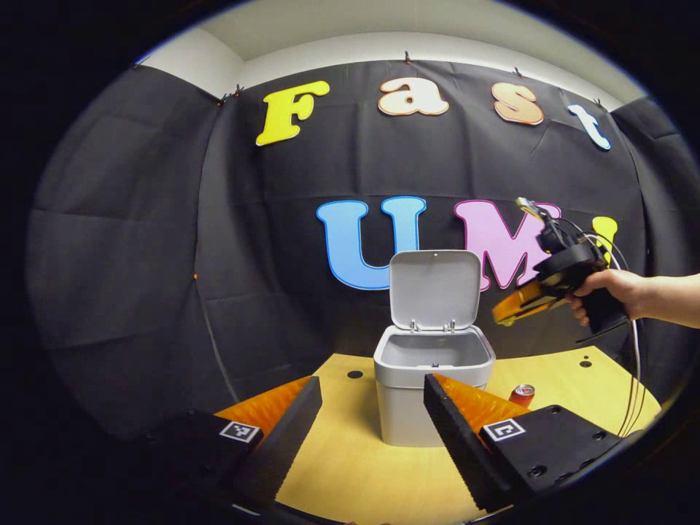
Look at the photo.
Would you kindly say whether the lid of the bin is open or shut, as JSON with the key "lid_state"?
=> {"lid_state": "open"}
So how far is the grey desktop bin seen at (410, 408) from the red pop can seen at (522, 394)?
=> ~28.8 cm
what's the gap in depth from point (491, 149) to point (261, 350)
=> That's about 26.0 cm.
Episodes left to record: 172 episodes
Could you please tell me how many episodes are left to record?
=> 172 episodes
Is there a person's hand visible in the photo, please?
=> Yes, on the right.
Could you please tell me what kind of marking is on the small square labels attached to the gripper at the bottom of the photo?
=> Black-and-white fiducial marker patterns
